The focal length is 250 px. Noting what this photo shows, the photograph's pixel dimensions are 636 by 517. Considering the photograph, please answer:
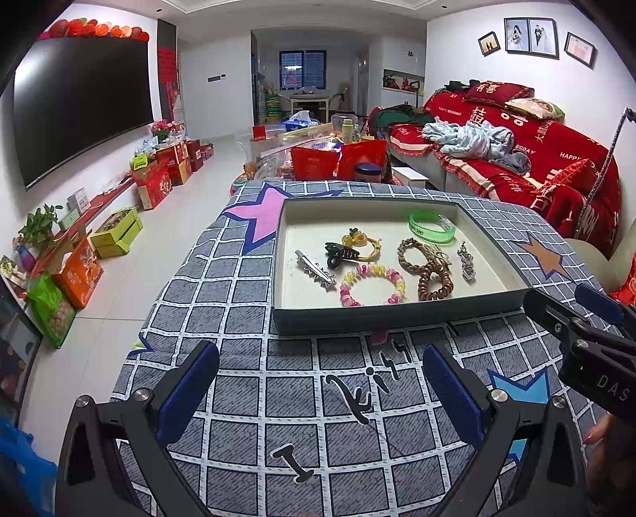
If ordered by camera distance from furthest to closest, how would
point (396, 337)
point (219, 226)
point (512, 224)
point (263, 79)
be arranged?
1. point (263, 79)
2. point (512, 224)
3. point (219, 226)
4. point (396, 337)

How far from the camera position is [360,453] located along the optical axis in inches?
5.32

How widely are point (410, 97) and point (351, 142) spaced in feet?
13.159

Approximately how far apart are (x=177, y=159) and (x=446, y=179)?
2.384m

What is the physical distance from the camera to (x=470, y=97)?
61.53 inches

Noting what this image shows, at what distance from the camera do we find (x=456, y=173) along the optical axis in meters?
1.281

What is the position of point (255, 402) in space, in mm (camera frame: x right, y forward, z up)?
(-50, 165, -99)

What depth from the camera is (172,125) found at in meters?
2.234

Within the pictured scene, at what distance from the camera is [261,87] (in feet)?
14.517

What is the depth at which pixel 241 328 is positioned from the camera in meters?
0.217

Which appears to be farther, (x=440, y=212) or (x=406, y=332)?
(x=440, y=212)

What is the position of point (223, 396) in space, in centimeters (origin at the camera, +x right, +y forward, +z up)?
(-7.6, 16.5, -9.8)

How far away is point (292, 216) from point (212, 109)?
15.473ft

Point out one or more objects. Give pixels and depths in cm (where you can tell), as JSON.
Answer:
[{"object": "brown coil hair tie", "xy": [435, 282]}, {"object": "silver clip", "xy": [315, 273], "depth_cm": 26.8}, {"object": "green bangle", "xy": [431, 226]}, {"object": "grey checked cloth", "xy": [247, 286], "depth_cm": 26.0}, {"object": "shallow grey tray", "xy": [397, 318], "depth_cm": 20.7}]

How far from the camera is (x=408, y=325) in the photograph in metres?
0.216

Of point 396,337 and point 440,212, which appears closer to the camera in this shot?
point 396,337

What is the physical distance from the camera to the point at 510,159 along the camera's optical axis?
114.6cm

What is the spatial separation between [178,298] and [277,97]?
625.3 cm
